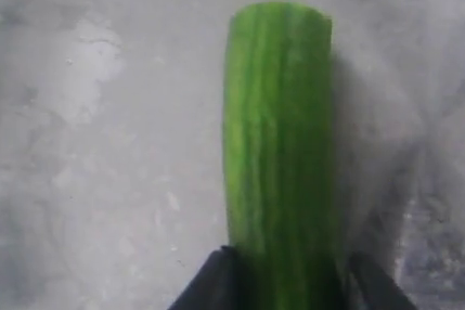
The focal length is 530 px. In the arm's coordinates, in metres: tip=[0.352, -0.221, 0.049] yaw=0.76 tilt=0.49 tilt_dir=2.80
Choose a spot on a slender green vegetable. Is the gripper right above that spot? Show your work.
Slender green vegetable: at (278, 195)
Where the gripper would land: (291, 291)
Gap right in the picture ≈ 0.000 m
Gap up in the picture ≈ 0.022 m
Picture right, in the arm's axes = (cos(yaw), sin(yaw)) = (cos(0.76), sin(0.76)) = (0.725, 0.689)
Picture up, in the arm's axes = (-sin(yaw), cos(yaw)) = (-0.689, 0.725)
Move = gap right × picture right + gap up × picture up = 0.000 × (0.725, 0.689) + 0.022 × (-0.689, 0.725) = (-0.015, 0.016) m
New position = tip + move = (0.352, -0.221) + (-0.015, 0.016) = (0.337, -0.205) m
Length of the move = √((-0.015)² + 0.016²) = 0.022 m
Lined up (within 0.02 m)? 0.022 ≥ 0.02, so no
